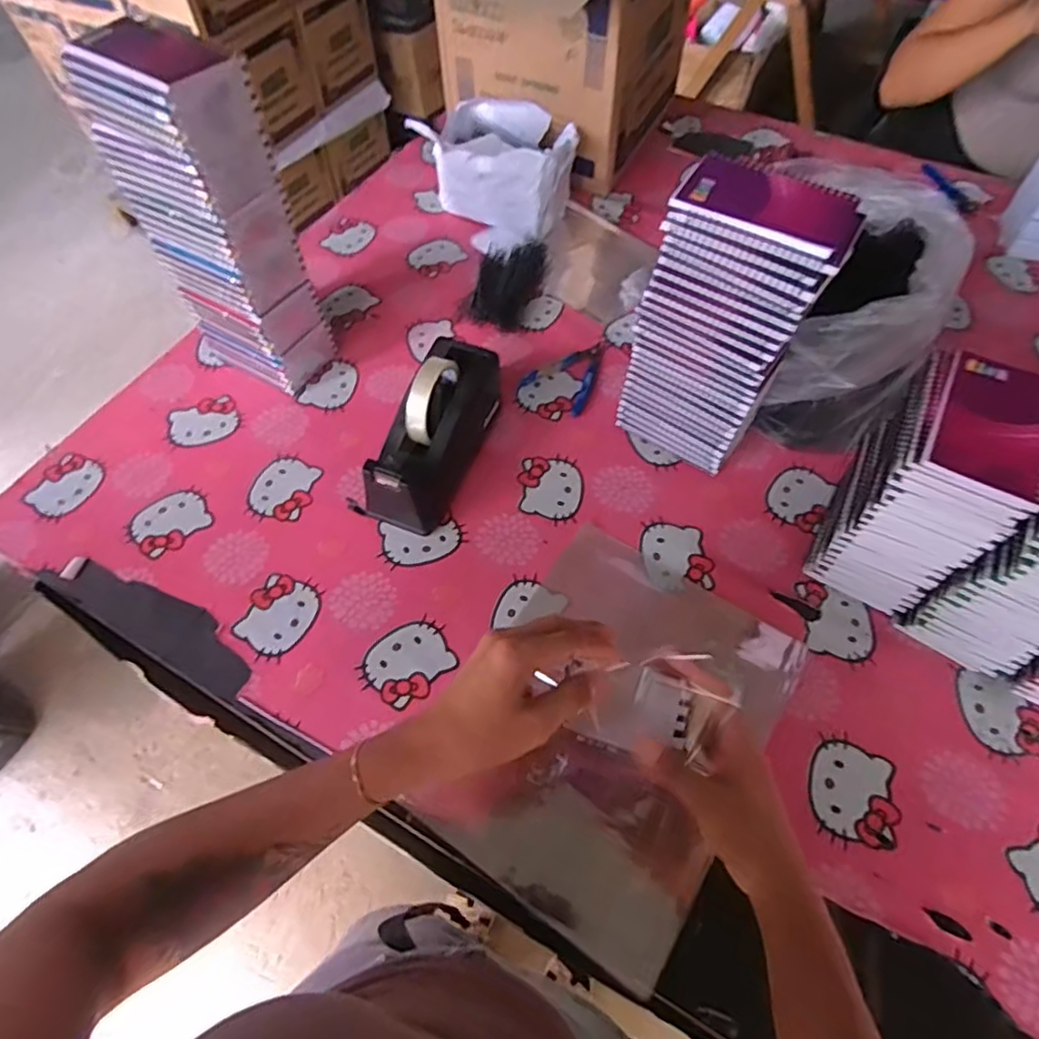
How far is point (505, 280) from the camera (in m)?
0.830
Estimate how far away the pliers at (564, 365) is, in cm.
77.6
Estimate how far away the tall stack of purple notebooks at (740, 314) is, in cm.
62.1
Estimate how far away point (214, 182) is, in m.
0.607
